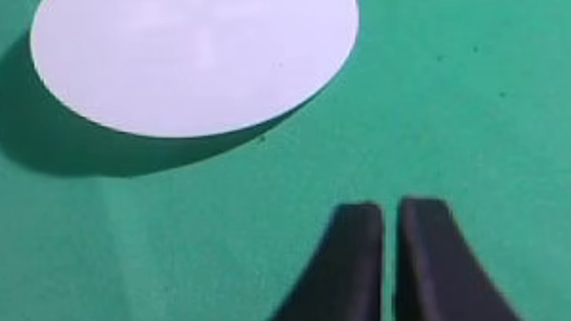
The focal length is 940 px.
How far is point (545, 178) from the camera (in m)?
0.28
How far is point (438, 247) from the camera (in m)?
0.10
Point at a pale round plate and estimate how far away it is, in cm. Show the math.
Location: (195, 29)
Edge pixels: (31, 29), (358, 29)
Size in pixels = 358 − 31 = 327 px
True size ≈ 12.0 cm
Depth = focal length × true size ÷ size in pixels = 940 × 12.0 ÷ 327 = 34.5 cm
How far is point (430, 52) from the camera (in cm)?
33.5
